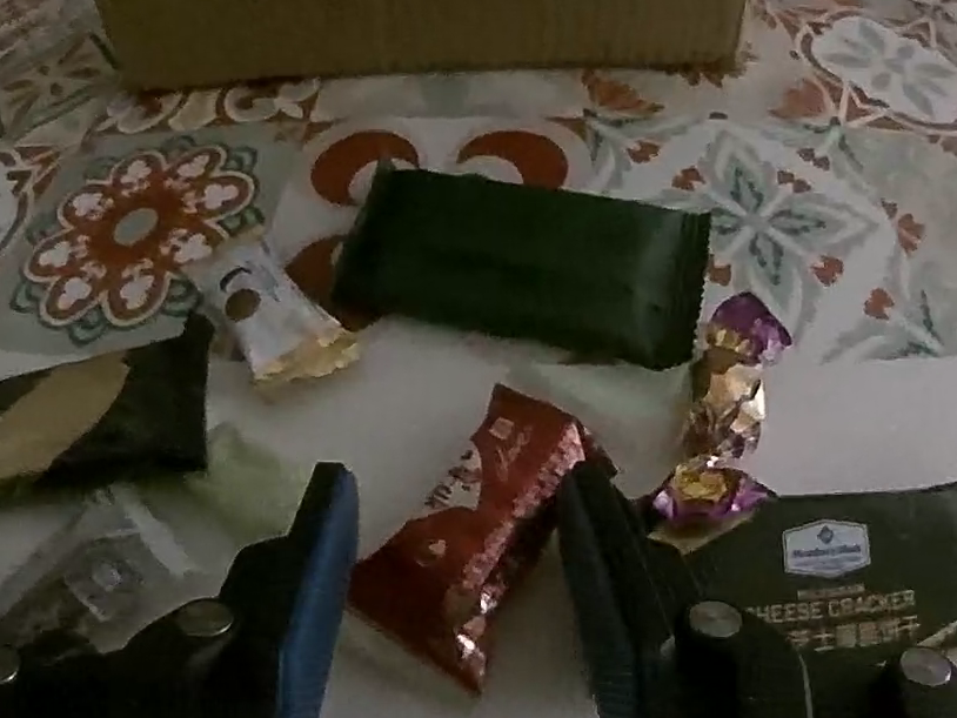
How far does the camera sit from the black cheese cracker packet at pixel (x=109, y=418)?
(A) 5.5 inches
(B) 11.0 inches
(A) 5.5 inches

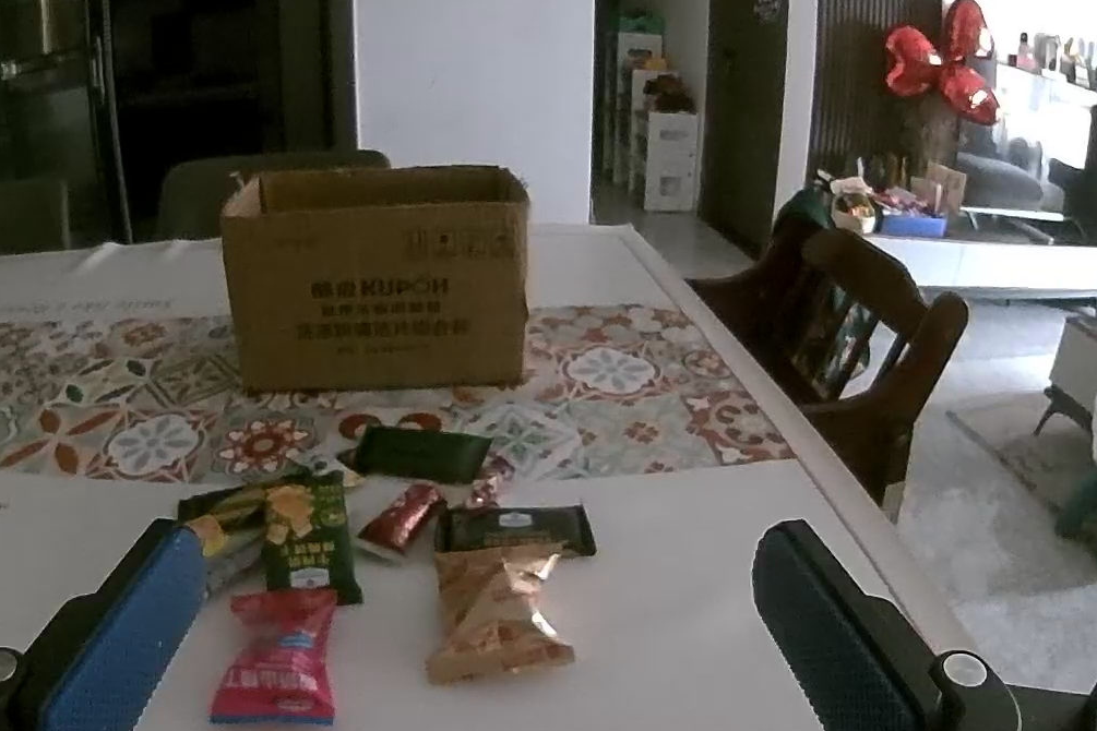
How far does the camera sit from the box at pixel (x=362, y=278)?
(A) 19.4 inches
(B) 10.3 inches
(A) 19.4 inches

